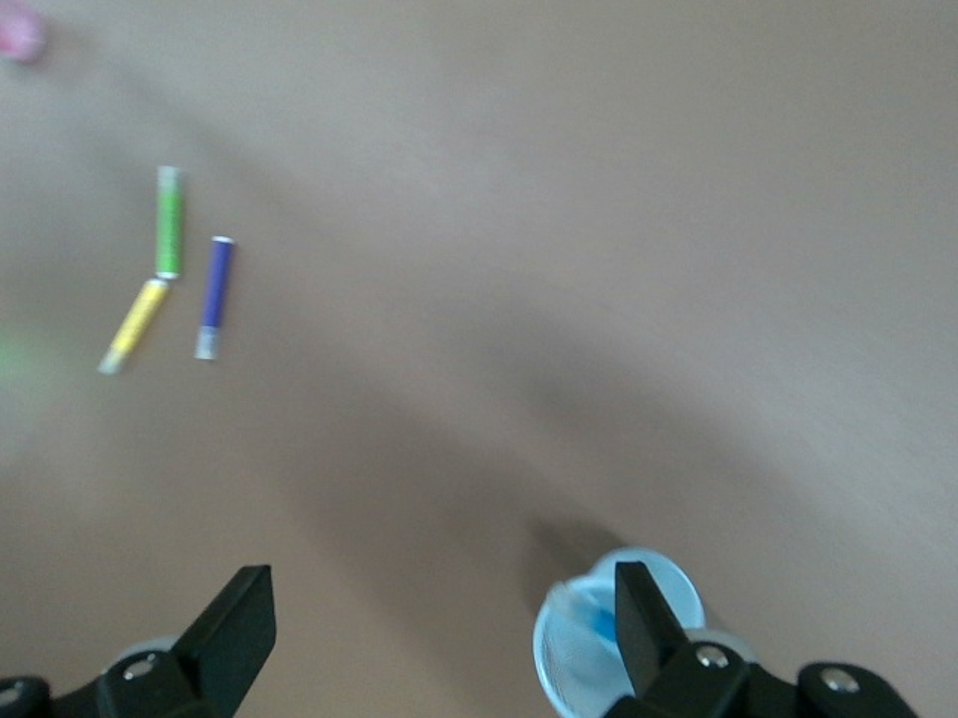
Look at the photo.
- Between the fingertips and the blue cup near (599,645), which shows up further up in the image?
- the fingertips
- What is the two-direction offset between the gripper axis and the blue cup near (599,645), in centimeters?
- 9.3cm right, then 16.0cm down
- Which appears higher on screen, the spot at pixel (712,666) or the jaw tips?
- the jaw tips
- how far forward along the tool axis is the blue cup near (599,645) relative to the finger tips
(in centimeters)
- roughly 21.2cm
